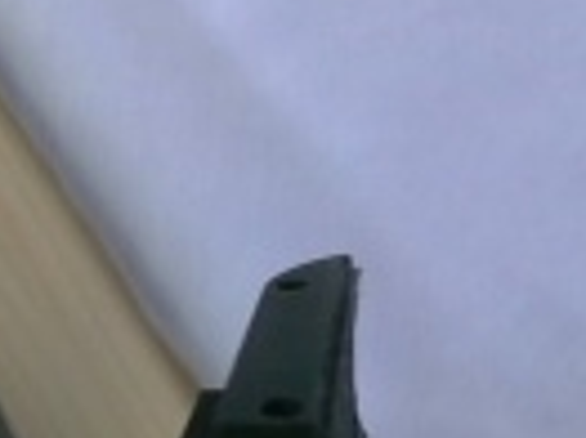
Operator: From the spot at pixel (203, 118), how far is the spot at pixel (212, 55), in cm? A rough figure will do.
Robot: Straight line: 2 centimeters.
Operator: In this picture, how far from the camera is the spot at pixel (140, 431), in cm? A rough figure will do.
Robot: The spot at pixel (140, 431) sits about 19 centimeters away.
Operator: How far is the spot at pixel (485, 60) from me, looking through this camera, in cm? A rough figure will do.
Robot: Close to 20 centimeters.
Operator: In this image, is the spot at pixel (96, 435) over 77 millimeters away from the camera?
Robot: yes
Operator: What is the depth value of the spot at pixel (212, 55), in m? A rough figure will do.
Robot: Maybe 0.23 meters.
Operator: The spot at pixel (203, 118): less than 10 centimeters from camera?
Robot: no
